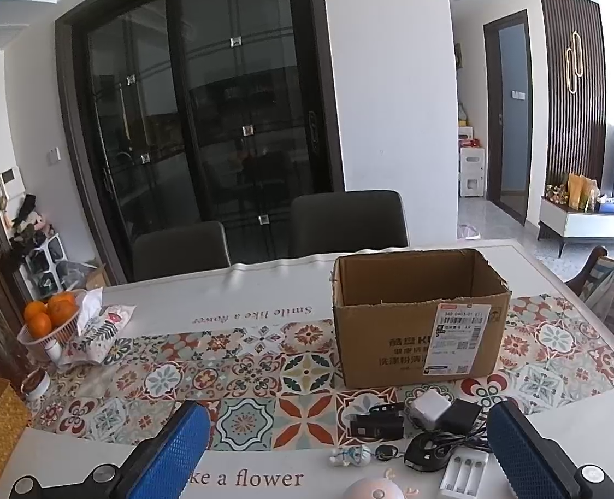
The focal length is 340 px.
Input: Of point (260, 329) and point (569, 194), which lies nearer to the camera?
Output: Point (260, 329)
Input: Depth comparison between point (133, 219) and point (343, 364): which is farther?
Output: Point (133, 219)
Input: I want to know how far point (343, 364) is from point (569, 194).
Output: 8.7 ft
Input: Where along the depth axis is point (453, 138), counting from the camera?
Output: 5.1 ft
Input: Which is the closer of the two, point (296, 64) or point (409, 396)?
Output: Point (409, 396)
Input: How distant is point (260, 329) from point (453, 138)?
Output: 4.7 ft
